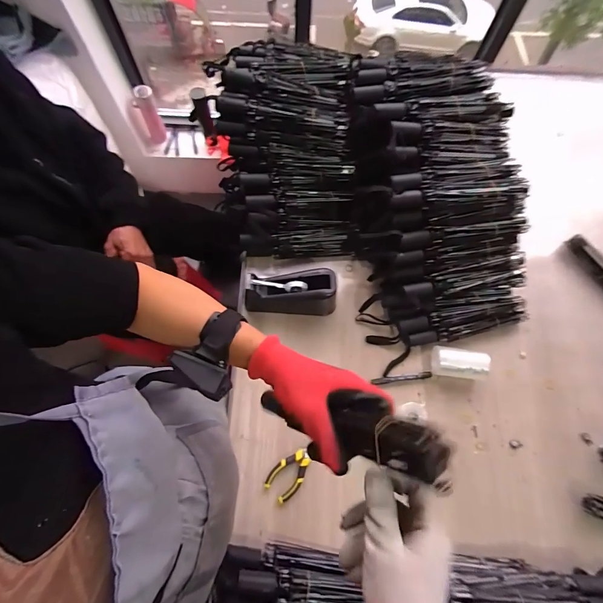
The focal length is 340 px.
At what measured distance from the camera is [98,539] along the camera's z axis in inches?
8.70

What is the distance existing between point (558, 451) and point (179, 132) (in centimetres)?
165.5

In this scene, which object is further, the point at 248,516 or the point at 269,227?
the point at 269,227

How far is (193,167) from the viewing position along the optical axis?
146.6cm

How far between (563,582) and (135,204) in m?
1.08

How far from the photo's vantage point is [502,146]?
704 mm

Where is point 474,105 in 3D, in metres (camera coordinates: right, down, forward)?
(0.342, -0.389, 0.681)

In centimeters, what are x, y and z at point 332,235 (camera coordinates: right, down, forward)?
(7.0, -15.0, 78.7)

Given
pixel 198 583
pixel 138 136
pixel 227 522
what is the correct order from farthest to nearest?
pixel 138 136 → pixel 227 522 → pixel 198 583

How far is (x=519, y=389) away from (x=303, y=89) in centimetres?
79.5

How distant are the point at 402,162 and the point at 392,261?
0.19 m

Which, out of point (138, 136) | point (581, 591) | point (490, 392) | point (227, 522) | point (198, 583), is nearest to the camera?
point (198, 583)

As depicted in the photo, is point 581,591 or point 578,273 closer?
point 581,591

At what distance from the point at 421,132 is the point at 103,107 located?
3.830 ft

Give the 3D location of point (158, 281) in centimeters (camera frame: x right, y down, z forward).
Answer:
(-15.9, -2.2, 38.1)

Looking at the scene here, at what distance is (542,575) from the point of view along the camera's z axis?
580mm

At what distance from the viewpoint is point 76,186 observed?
68.8cm

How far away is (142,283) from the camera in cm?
37.7

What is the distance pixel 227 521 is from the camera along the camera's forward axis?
426mm

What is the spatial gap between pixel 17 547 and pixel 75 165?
2.348 feet

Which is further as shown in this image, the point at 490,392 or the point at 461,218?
the point at 490,392

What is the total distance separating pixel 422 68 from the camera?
719 millimetres

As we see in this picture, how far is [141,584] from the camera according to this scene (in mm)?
222
